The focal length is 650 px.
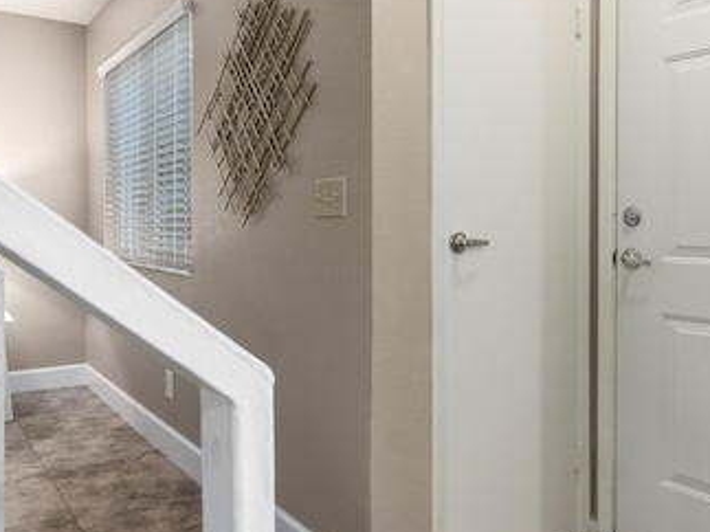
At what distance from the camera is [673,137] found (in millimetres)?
1891

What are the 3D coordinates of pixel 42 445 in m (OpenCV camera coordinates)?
(-1.46, 0.84, 3.08)

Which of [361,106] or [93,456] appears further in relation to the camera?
[93,456]

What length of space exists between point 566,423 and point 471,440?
1.30 feet

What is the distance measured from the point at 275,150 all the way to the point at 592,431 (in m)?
1.37

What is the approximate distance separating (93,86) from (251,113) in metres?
2.29

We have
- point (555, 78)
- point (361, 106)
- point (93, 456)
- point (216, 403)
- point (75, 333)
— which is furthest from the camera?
point (75, 333)

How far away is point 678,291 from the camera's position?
192cm

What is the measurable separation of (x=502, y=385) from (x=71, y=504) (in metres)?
1.66

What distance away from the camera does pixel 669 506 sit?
77.1 inches

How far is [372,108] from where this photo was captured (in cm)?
164

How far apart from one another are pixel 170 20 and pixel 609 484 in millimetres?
2492

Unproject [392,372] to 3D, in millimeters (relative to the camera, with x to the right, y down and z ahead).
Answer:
(97, 276, 1705)

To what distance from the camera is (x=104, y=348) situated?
12.5 ft

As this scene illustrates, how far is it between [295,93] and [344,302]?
2.16 feet

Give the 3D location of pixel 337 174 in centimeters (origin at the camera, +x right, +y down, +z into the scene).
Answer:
(-5, -25, 178)

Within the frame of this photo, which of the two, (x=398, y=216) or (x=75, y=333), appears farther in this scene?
(x=75, y=333)

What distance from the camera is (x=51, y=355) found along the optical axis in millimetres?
4120

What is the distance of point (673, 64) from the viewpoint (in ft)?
6.16

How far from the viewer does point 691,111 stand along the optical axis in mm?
1850

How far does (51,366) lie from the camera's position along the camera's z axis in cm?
412

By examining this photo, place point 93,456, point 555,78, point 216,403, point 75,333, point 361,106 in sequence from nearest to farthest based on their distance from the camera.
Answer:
point 216,403 → point 361,106 → point 555,78 → point 93,456 → point 75,333
